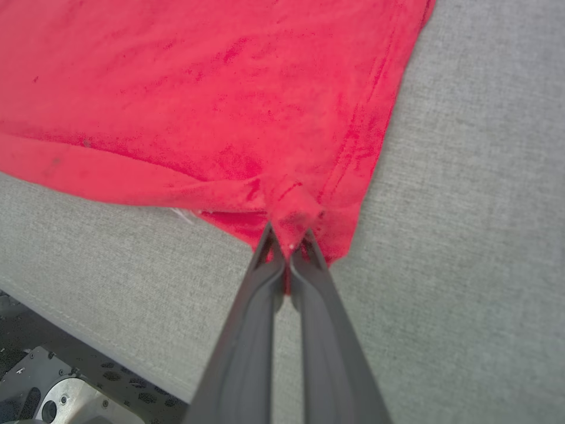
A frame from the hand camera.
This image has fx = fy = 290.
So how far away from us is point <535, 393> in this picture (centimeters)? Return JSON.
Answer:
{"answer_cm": 11.0}
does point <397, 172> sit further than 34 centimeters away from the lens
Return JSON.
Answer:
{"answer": false}
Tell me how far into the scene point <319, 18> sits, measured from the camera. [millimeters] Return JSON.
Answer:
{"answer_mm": 156}
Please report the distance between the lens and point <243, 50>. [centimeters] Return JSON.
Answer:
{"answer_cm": 16.2}
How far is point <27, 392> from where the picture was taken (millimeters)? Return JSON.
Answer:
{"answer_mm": 382}
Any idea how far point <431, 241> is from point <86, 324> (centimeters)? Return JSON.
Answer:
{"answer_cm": 19.8}
